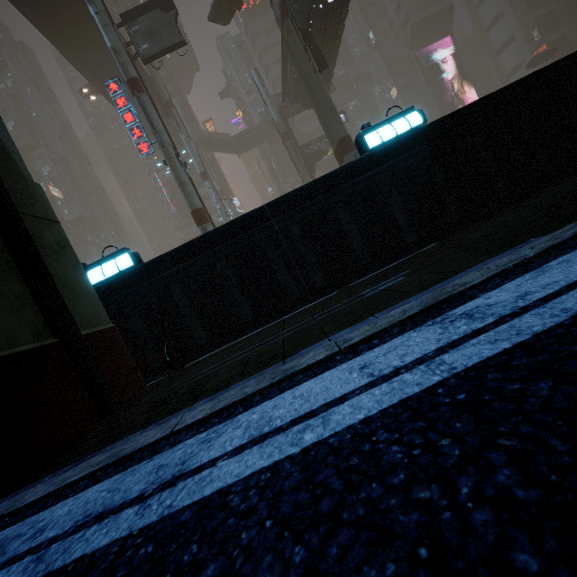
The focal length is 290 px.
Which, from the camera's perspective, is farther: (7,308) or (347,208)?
(347,208)

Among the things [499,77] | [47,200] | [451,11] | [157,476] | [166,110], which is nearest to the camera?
[157,476]

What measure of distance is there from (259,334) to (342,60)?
69355 mm

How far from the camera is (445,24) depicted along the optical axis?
55.7 metres

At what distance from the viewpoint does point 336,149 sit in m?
19.5

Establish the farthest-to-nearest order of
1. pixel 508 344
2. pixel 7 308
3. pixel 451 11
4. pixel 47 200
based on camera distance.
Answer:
pixel 451 11 → pixel 47 200 → pixel 7 308 → pixel 508 344

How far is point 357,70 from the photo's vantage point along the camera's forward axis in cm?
5847

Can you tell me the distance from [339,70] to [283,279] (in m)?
69.6

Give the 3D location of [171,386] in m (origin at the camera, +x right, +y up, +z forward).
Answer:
(-1.51, -1.27, 3.74)

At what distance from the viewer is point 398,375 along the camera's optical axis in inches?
49.4

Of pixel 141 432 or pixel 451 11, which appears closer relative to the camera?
pixel 141 432

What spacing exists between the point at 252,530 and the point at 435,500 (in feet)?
1.65

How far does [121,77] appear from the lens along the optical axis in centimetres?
3244

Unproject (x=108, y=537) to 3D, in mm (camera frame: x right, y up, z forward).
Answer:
(-690, -956, 1106)

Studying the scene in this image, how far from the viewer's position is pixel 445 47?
2359 inches

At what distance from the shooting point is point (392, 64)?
60.3 metres

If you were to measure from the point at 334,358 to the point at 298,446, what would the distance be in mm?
859

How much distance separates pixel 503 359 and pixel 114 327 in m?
4.85

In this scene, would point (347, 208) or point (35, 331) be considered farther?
point (347, 208)

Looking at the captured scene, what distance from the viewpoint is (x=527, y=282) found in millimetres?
1559

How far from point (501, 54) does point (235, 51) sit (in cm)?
6305

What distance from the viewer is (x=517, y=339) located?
43.1 inches

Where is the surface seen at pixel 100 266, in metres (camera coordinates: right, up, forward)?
(-3.43, 0.40, 5.26)
